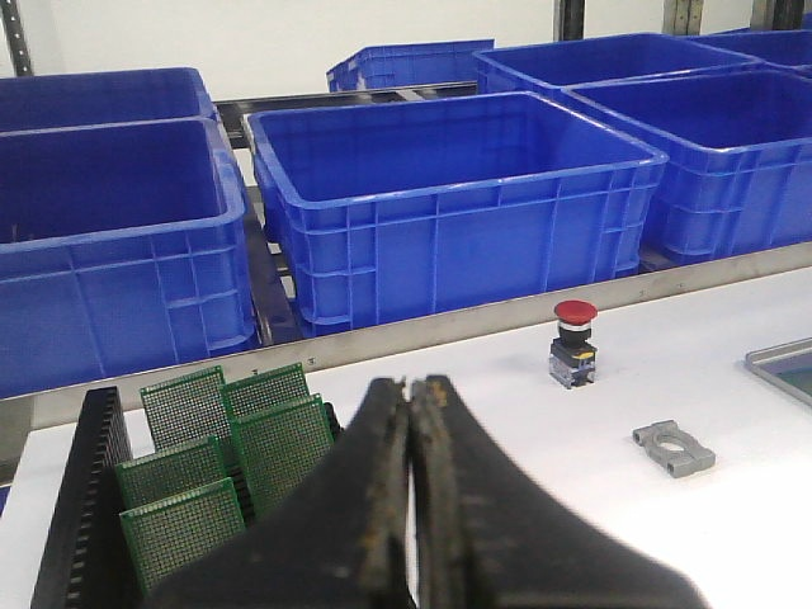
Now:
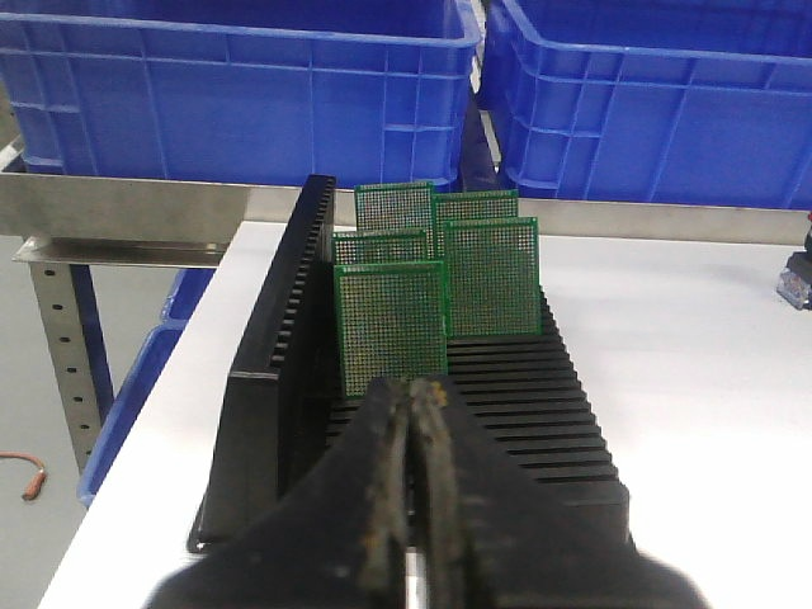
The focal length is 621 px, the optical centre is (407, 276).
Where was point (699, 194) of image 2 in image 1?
[473, 295]
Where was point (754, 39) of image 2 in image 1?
[493, 137]
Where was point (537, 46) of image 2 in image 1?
[298, 208]
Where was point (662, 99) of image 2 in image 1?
[420, 228]
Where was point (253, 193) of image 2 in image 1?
[37, 400]
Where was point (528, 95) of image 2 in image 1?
[303, 246]
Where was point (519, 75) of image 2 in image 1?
[290, 229]
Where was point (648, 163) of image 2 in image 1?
[424, 280]
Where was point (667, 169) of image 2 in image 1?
[441, 281]
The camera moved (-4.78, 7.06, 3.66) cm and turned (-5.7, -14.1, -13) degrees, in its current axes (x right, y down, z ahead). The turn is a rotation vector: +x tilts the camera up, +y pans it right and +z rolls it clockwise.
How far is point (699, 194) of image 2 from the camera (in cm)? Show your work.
Same point in image 1: (473, 295)
Lens distortion: small
Without the rotation = (473, 295) rotated by (5.7, 14.1, 13) degrees = (635, 266)
Shift in y = 266 - 194 = 72 px
Pixels from centre = 266 - 276 = -10 px
Depth = (focal length · move down - pixels from centre · move ahead) / shift = (621 · 7.06 - (-10) · 3.66) / 72 = (4384.26 - (-36.6)) / 72 = 4420.86 / 72 = 61.4 cm
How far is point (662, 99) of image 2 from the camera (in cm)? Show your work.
Same point in image 1: (420, 228)
Lens distortion: small
Without the rotation = (420, 228) rotated by (5.7, 14.1, 13) degrees = (595, 185)
Shift in y = 185 - 99 = 86 px
Pixels from centre = 185 - 276 = -91 px
Depth = (focal length · move down - pixels from centre · move ahead) / shift = (621 · 7.06 - (-91) · 3.66) / 86 = (4384.26 - (-333.06)) / 86 = 4717.32 / 86 = 54.9 cm
